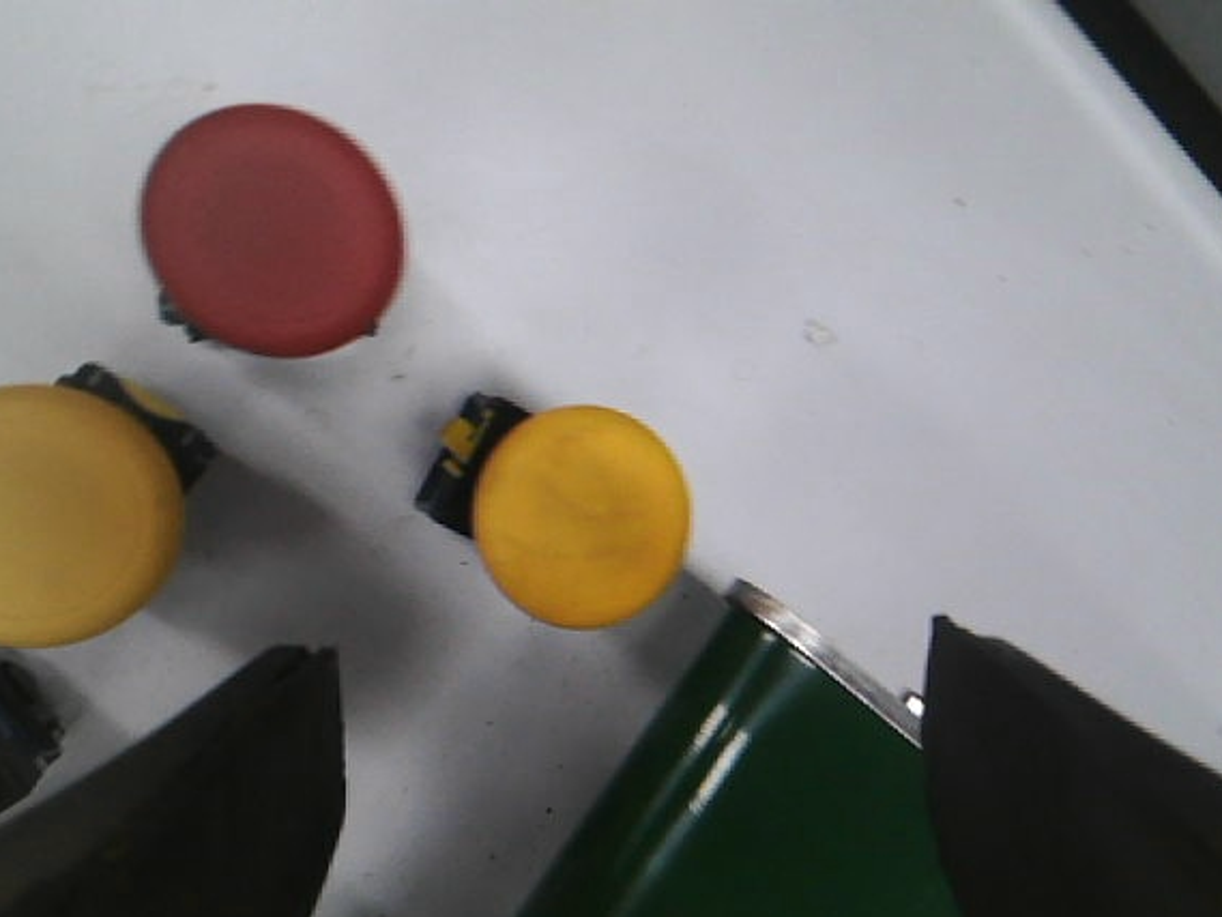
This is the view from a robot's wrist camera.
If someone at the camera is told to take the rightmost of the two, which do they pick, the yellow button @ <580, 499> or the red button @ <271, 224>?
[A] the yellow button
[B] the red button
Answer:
A
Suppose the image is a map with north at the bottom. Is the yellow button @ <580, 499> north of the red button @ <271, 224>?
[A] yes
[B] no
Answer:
A
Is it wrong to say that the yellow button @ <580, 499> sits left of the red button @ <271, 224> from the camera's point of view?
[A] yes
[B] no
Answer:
A
